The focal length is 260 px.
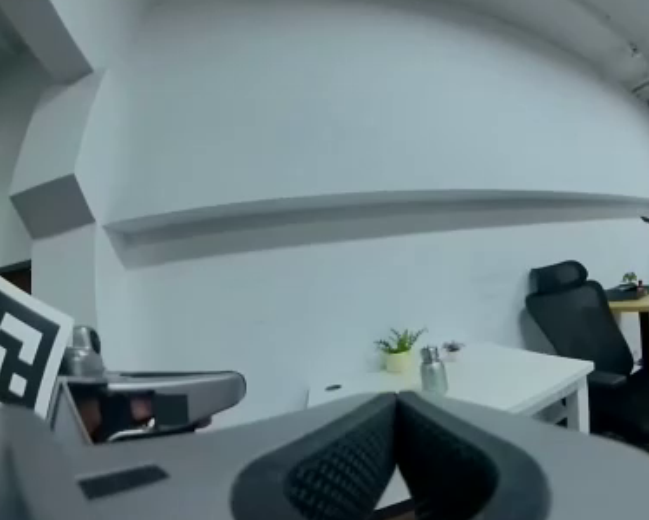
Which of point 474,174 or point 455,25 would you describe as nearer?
point 474,174

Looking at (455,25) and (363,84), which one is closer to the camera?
(363,84)

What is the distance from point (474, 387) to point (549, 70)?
2.334 m

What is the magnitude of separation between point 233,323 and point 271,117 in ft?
2.795

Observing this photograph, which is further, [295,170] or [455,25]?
[455,25]

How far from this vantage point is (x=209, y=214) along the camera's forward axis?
1049 mm

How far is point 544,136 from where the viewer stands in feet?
3.680

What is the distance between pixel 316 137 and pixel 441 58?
946 mm

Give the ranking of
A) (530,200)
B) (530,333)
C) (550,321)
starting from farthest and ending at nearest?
1. (530,200)
2. (530,333)
3. (550,321)

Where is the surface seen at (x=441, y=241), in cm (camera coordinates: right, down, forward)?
(54.6, -8.9, 114.5)

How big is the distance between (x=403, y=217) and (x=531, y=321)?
907 mm

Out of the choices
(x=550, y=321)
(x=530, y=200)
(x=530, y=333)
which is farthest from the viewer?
(x=530, y=200)

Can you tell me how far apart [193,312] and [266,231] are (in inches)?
17.56

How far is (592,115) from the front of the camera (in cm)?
121.9

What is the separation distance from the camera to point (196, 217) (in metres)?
1.065

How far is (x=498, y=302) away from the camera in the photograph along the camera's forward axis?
43.41 inches

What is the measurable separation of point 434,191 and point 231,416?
1.275m

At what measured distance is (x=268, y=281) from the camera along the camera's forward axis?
3.589 feet

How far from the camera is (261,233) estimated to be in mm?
1126

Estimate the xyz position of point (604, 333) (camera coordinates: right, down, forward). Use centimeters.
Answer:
(133.5, 37.8, 78.6)

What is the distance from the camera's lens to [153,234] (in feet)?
3.642

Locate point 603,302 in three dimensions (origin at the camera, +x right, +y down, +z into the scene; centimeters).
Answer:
(141.0, 22.9, 85.8)

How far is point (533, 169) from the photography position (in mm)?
1071
